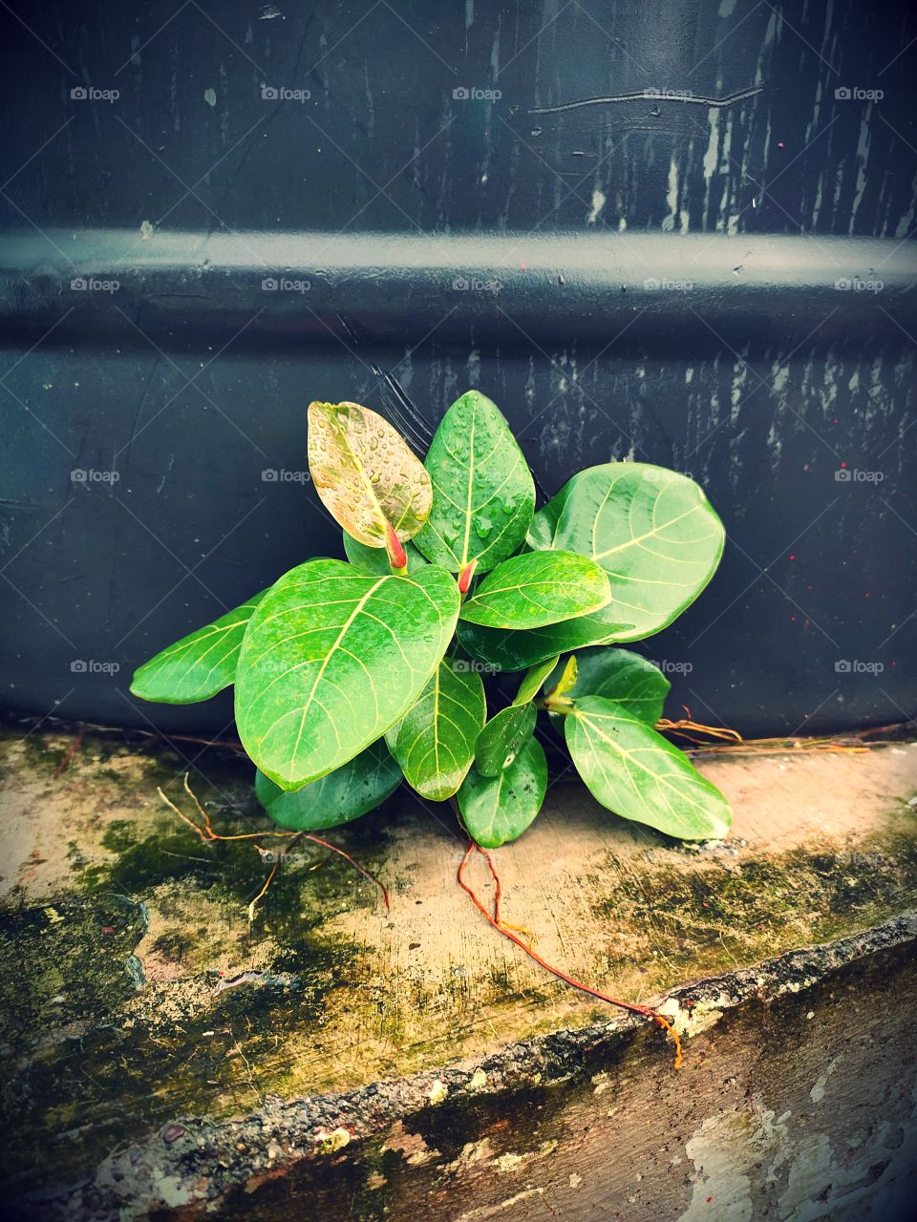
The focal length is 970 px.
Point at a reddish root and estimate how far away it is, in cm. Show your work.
Pixel: (288, 836)
Edges: (157, 792), (387, 890)
Apparent size = sqrt((387 - 157)**2 + (890 - 792)**2) = 250 px
True size ~ 12.6 cm
Distance from the camera = focal length * true size / apparent size = 970 * 12.6 / 250 = 48.9 cm
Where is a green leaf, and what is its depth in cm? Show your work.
Pixel: (336, 663)
Edges: (248, 753), (435, 567)
Apparent size = sqrt((435 - 248)**2 + (753 - 567)**2) = 264 px
True size ~ 10.1 cm
Distance from the camera = focal length * true size / apparent size = 970 * 10.1 / 264 = 37.1 cm
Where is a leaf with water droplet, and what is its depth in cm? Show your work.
Pixel: (367, 474)
Edges: (317, 402), (411, 537)
Apparent size = sqrt((411 - 317)**2 + (537 - 402)**2) = 165 px
True size ~ 7.5 cm
Distance from the camera = focal length * true size / apparent size = 970 * 7.5 / 165 = 44.1 cm
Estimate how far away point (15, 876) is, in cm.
45.0
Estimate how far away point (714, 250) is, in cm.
50.3
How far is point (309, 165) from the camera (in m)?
0.486
